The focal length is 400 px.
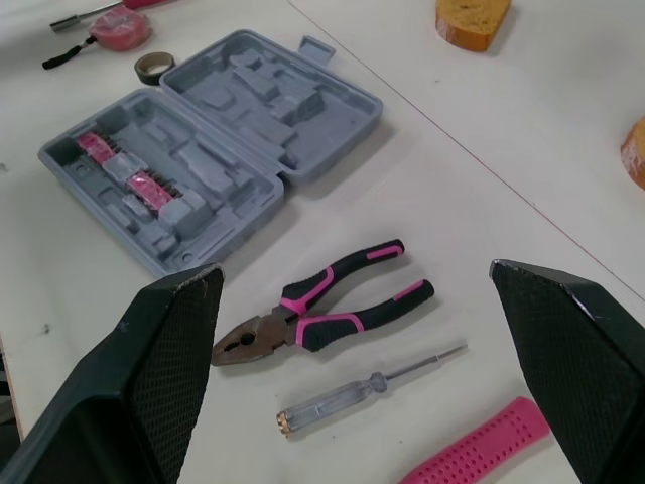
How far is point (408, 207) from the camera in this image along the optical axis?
0.319m

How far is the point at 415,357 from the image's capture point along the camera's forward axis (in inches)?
9.93

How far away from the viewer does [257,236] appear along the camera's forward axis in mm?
302

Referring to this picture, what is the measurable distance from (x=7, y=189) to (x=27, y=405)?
19.2cm

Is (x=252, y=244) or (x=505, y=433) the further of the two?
(x=252, y=244)

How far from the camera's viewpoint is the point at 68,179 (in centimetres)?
31.2

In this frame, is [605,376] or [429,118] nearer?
[605,376]

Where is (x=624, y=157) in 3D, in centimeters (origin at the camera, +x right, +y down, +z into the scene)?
(26.3, -7.3, 34.4)

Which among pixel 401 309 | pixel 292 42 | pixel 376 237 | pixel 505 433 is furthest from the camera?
pixel 292 42

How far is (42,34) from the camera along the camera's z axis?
1.469 ft

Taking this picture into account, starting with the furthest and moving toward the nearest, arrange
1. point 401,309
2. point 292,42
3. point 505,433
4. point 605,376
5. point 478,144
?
point 292,42, point 478,144, point 401,309, point 505,433, point 605,376

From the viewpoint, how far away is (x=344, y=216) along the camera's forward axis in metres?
0.313

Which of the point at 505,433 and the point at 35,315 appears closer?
the point at 505,433

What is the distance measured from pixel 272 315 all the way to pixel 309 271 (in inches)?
1.83

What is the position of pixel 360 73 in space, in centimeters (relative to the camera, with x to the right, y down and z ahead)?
(3.6, -17.5, 41.1)

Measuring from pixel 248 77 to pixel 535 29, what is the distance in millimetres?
337

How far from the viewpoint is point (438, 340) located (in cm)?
25.8

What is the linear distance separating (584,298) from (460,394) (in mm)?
192

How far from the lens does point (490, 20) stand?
438 millimetres

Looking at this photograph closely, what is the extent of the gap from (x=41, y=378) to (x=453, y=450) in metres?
0.251

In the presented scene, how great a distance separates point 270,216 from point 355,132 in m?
0.107

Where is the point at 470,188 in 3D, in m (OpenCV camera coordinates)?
(0.121, -0.045, 0.330)

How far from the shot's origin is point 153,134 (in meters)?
0.354
